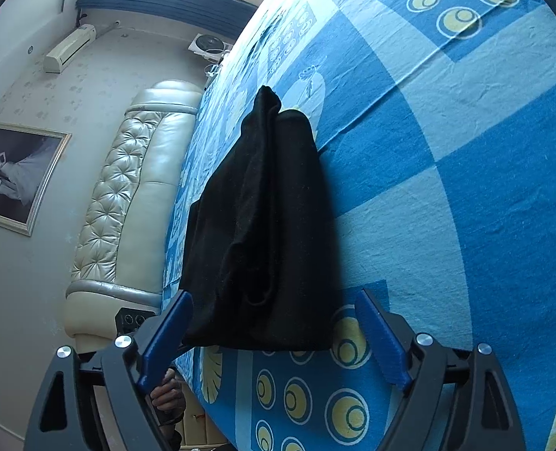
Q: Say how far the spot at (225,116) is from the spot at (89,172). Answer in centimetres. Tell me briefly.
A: The distance is about 134.9cm.
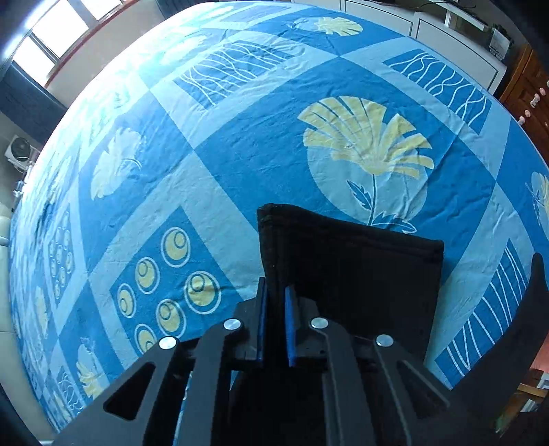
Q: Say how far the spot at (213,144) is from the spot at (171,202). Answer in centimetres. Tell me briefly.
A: The distance is about 7.2cm.
